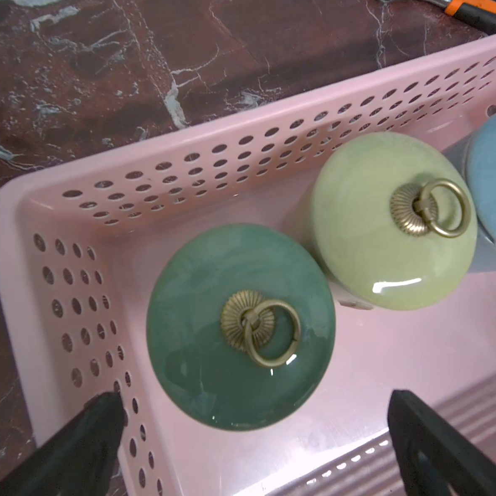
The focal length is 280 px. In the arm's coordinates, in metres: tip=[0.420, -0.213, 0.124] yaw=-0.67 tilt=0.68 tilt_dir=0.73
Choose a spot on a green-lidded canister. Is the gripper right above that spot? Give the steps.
Green-lidded canister: at (240, 312)
Going straight down, the gripper lands at: (250, 391)
Error right in the picture ≈ -0.005 m
Error up in the picture ≈ 0.028 m
Picture right, in the arm's axes = (cos(yaw), sin(yaw)) = (cos(-0.67), sin(-0.67)) = (0.784, -0.621)
Picture up, in the arm's axes = (-sin(yaw), cos(yaw)) = (0.621, 0.784)
Move = error right × picture right + error up × picture up = -0.005 × (0.784, -0.621) + 0.028 × (0.621, 0.784) = (0.013, 0.025) m
New position = tip + move = (0.420, -0.213) + (0.013, 0.025) = (0.433, -0.188) m
Length of the move = √(0.013² + 0.025²) = 0.028 m
Lined up (within 0.02 m)? 0.028 ≥ 0.02, so no
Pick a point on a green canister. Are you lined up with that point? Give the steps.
Green canister: at (382, 219)
Going straight down, the gripper lands at: (250, 391)
Error right in the picture ≈ 0.057 m
Error up in the picture ≈ 0.064 m
Picture right, in the arm's axes = (cos(yaw), sin(yaw)) = (cos(-0.67), sin(-0.67)) = (0.784, -0.621)
Picture up, in the arm's axes = (-sin(yaw), cos(yaw)) = (0.621, 0.784)
Move = error right × picture right + error up × picture up = 0.057 × (0.784, -0.621) + 0.064 × (0.621, 0.784) = (0.084, 0.015) m
New position = tip + move = (0.420, -0.213) + (0.084, 0.015) = (0.504, -0.198) m
Length of the move = √(0.084² + 0.015²) = 0.085 m
Lined up (within 0.02 m)? 0.085 ≥ 0.02, so no
